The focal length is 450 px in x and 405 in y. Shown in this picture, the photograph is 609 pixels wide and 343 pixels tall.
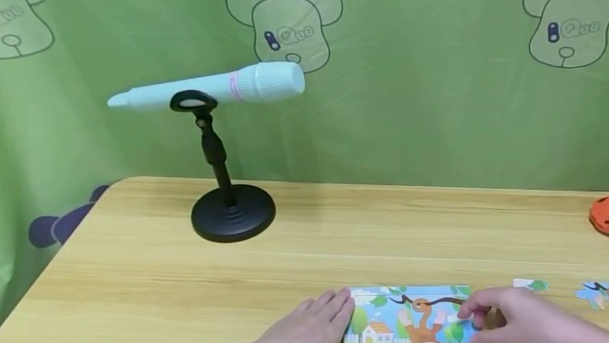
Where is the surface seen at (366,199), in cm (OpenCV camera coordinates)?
(8.9, 4.6, 64.3)

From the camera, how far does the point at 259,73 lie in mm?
466

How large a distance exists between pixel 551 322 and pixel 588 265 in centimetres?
21.2

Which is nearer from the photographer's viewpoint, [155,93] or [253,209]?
[155,93]

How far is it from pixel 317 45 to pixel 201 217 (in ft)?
1.00

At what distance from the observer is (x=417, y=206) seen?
621 mm

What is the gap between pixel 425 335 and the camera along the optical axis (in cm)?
46.9

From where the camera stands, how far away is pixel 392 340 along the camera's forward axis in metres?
0.47

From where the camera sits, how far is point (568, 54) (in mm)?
486

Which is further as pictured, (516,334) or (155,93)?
(155,93)

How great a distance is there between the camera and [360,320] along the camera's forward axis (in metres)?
0.49

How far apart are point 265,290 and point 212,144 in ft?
0.67

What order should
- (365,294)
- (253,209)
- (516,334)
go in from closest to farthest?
(516,334) < (365,294) < (253,209)

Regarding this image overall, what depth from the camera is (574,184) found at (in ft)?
2.08

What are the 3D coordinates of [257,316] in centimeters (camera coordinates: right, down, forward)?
(-5.2, 18.2, 51.6)

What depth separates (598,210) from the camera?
0.56 metres

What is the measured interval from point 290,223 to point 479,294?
0.923 feet

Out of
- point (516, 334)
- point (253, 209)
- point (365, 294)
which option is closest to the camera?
point (516, 334)

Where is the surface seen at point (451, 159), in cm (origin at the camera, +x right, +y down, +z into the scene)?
(21.5, -2.0, 63.7)

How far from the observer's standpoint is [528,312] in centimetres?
37.7

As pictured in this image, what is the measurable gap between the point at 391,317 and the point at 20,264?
501mm

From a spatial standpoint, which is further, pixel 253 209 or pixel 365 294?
pixel 253 209

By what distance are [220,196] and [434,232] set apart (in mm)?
301
